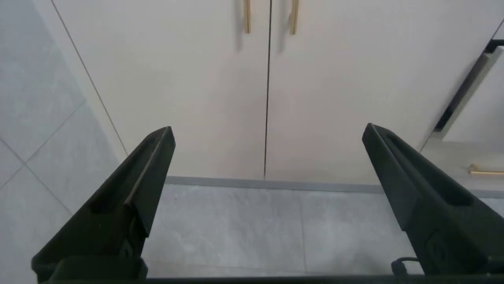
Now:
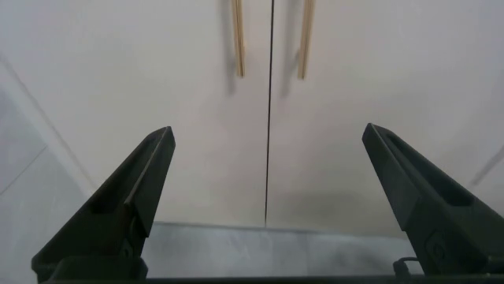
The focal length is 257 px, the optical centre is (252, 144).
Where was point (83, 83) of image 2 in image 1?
[129, 38]
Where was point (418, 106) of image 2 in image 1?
[381, 61]
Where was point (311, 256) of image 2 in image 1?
[303, 209]
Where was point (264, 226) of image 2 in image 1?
[263, 179]
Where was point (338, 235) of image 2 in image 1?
[327, 193]
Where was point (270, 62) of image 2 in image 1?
[269, 23]
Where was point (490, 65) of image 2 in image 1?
[429, 26]
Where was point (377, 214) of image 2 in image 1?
[358, 165]
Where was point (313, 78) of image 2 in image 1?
[301, 36]
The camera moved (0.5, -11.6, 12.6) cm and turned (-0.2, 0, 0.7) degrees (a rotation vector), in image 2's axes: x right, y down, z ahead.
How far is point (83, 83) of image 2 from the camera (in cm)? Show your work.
Same point in image 1: (129, 38)
Lens distortion: small
With the camera's turn undone = (129, 38) rotated by (0.2, 0, -0.7) degrees = (128, 38)
Parallax in x = 128 − 83 = 45 px
Pixels from centre = 128 − 252 = -124 px
Depth = (focal length × move right − pixels from centre × move ahead) / parallax = (257 × 0.5 − (-124) × 12.6) / 45 = (128.5 − (-1562.4)) / 45 = 1690.9 / 45 = 37.6 cm
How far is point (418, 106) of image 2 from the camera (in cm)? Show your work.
Same point in image 1: (381, 61)
Lens distortion: small
With the camera's turn undone = (381, 61) rotated by (0.2, 0, -0.7) degrees = (380, 58)
Parallax in y = 58 − 106 = -48 px
Pixels from centre = 58 − 144 = -86 px
Depth = (focal length × move down − pixels from centre × move ahead) / parallax = (257 × (-11.6) − (-86) × 12.6) / (-48) = (-2981.2 − (-1083.6)) / (-48) = -1897.6 / (-48) = 39.5 cm
